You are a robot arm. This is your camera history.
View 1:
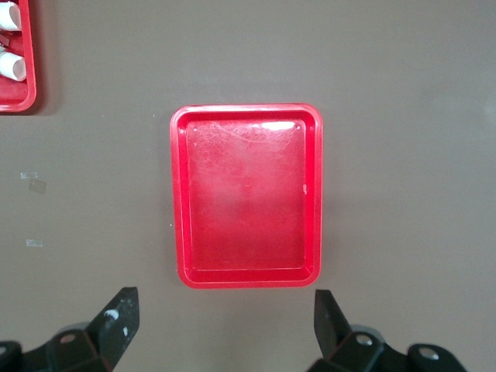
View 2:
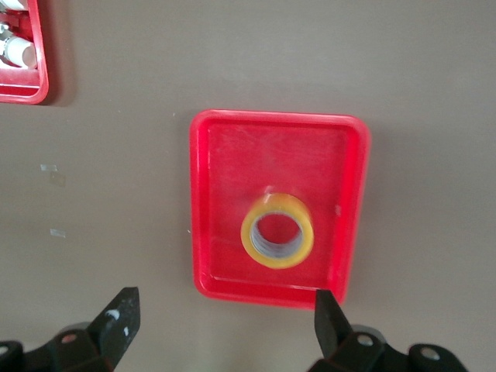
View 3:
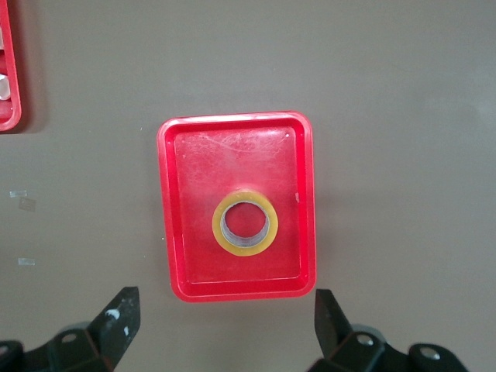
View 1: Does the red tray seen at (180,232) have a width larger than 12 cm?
yep
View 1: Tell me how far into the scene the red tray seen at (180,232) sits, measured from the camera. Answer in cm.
~54.2 cm
